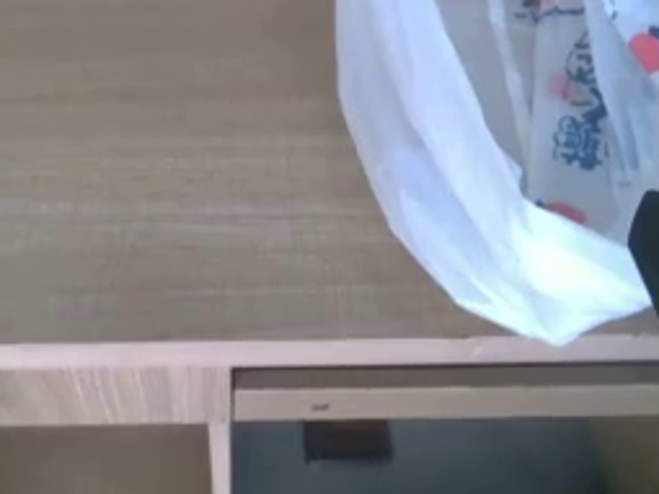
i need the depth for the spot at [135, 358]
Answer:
423 mm.
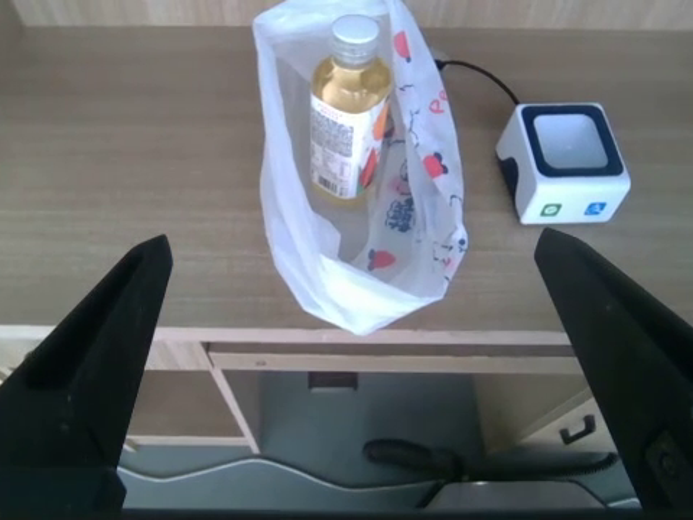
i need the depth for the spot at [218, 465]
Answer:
996 mm.
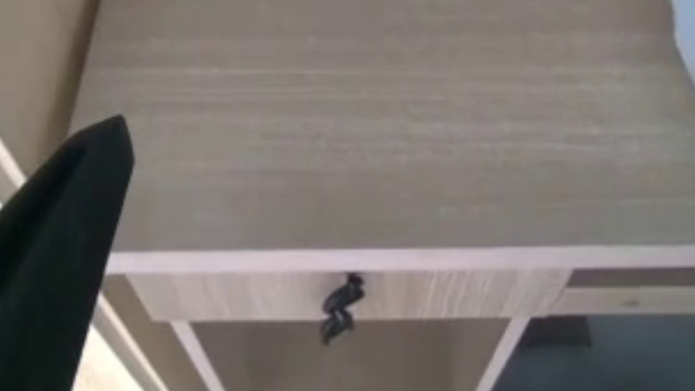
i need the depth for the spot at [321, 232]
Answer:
430 mm.
